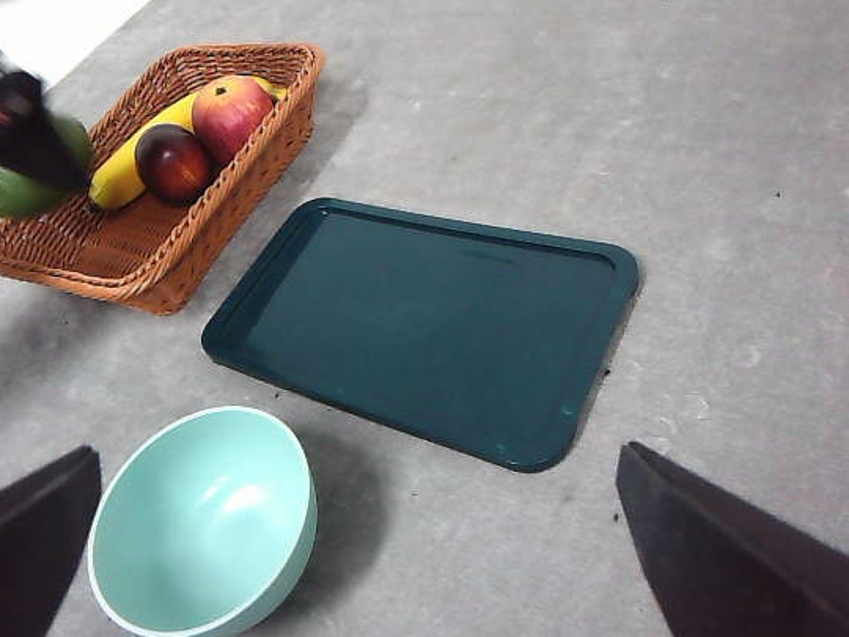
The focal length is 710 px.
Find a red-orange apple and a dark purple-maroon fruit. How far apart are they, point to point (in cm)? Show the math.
Red-orange apple: pixel (231, 112), depth ≈ 56.2 cm
Dark purple-maroon fruit: pixel (172, 161), depth ≈ 56.5 cm
Difference in the image plane ≈ 6.1 cm
Depth difference = 56.5 − 56.2 = 0.3 cm
Total distance = √(difference in the image plane² + depth difference²) = √(6.1² + 0.3²) = 6.1 cm
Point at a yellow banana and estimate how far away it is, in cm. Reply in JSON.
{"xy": [126, 161], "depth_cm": 59.2}
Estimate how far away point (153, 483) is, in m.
0.397
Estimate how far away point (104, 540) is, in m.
0.371
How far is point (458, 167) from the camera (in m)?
0.551
